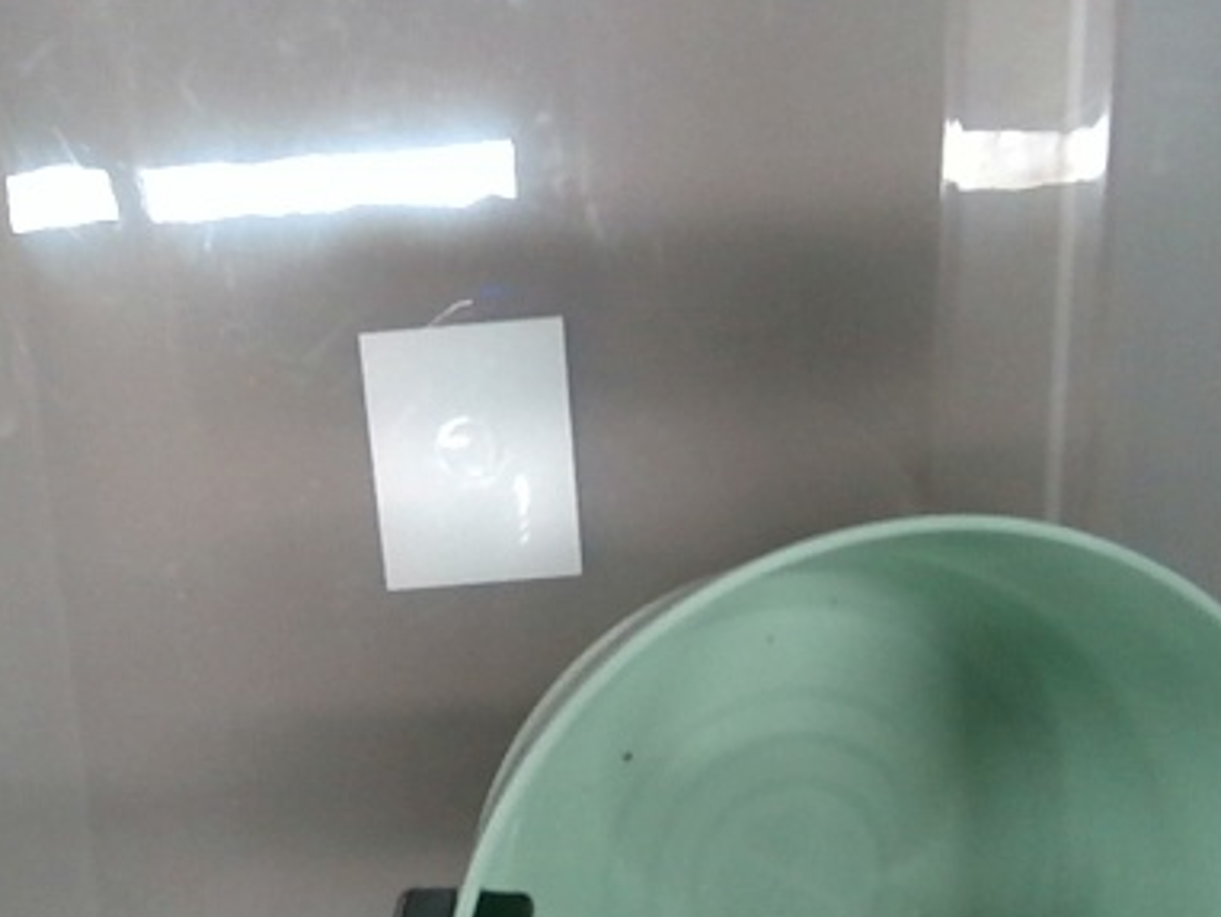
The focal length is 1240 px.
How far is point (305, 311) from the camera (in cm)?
21.5
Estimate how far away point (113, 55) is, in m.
0.205
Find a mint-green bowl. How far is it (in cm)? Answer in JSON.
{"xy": [963, 880], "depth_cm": 20.5}
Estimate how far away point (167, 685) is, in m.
0.229
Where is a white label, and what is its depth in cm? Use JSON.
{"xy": [471, 452], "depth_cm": 22.1}
